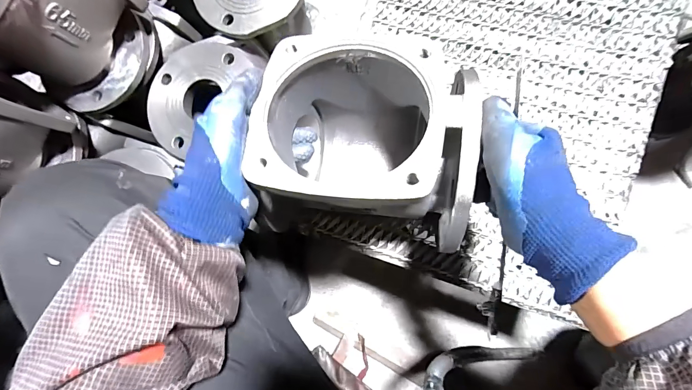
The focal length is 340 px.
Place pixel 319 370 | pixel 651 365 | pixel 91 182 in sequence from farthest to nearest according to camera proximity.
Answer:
pixel 319 370, pixel 91 182, pixel 651 365

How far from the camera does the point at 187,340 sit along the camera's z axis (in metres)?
0.24

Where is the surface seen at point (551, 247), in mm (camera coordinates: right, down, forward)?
(129, 33, 214)

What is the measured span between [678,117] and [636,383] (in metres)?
0.49

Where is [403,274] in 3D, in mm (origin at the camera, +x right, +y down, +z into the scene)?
(108, 149, 642)

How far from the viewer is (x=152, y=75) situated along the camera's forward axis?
1.741 ft

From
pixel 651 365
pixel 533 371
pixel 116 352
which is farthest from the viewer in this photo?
pixel 533 371

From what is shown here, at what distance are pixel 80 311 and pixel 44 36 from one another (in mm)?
379

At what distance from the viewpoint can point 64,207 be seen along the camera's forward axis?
0.24 m

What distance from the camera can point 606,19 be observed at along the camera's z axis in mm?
435

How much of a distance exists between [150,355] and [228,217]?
0.10 metres

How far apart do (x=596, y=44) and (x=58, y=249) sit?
598mm

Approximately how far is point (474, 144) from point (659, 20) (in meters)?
0.37

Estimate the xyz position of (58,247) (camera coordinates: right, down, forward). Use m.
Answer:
(-0.202, 0.037, 0.241)

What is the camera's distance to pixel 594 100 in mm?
429

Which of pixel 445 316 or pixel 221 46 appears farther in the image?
pixel 445 316

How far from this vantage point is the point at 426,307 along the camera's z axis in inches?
25.06

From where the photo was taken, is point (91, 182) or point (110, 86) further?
point (110, 86)

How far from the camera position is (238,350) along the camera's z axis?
11.78 inches

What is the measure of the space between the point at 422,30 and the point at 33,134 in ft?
1.79

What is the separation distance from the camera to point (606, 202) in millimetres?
413

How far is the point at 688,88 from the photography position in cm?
46.3

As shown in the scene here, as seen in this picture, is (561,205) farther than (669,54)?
No
